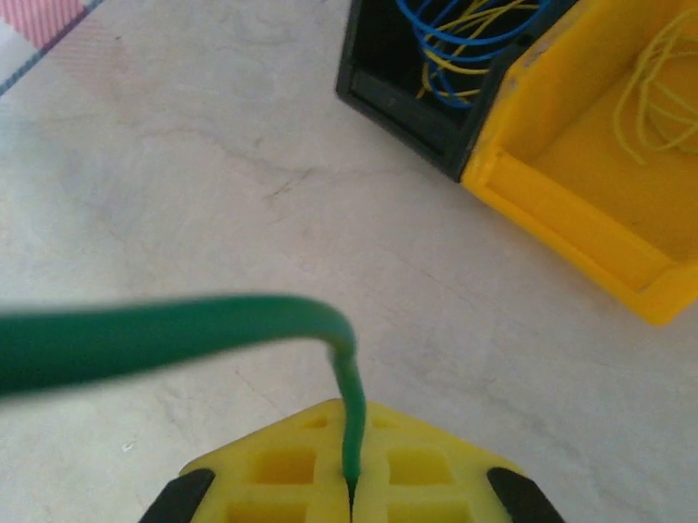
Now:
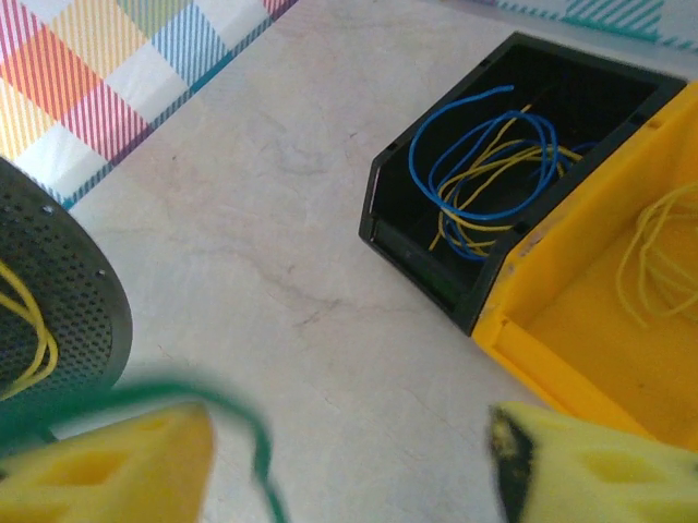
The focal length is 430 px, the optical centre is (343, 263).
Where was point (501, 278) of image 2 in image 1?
[500, 99]
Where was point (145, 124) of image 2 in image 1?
[81, 6]
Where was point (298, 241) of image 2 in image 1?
[265, 113]
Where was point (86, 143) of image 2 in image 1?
[9, 23]
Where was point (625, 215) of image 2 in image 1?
[628, 47]
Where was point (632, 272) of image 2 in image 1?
[630, 113]
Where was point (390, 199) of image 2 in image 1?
[371, 46]
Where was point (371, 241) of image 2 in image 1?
[350, 94]
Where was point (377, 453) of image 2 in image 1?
[358, 314]
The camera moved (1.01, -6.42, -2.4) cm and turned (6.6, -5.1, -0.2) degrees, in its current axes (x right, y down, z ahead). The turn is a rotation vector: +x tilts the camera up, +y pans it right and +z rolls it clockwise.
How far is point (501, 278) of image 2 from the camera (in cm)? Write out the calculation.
Match in image 1: (500, 99)
Lens distortion: small
Corrected for the turn = (500, 99) rotated by (-6.6, 5.1, 0.2) degrees = (539, 149)
Shift in y = 149 - 278 = -129 px
Pixels from centre = 149 - 263 = -114 px
Depth = (focal length · move down - pixels from centre · move ahead) / shift = (430 · (-6.42) - (-114) · (-2.4)) / (-129) = (-2760.6 - 273.6) / (-129) = -3034.2 / (-129) = 23.5 cm
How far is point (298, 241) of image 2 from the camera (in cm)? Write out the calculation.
Match in image 1: (265, 113)
Lens distortion: small
Corrected for the turn = (265, 113) rotated by (-6.6, 5.1, 0.2) degrees = (306, 168)
Shift in y = 168 - 241 = -73 px
Pixels from centre = 168 - 263 = -95 px
Depth = (focal length · move down - pixels from centre · move ahead) / shift = (430 · (-6.42) - (-95) · (-2.4)) / (-73) = (-2760.6 - 228) / (-73) = -2988.6 / (-73) = 40.9 cm
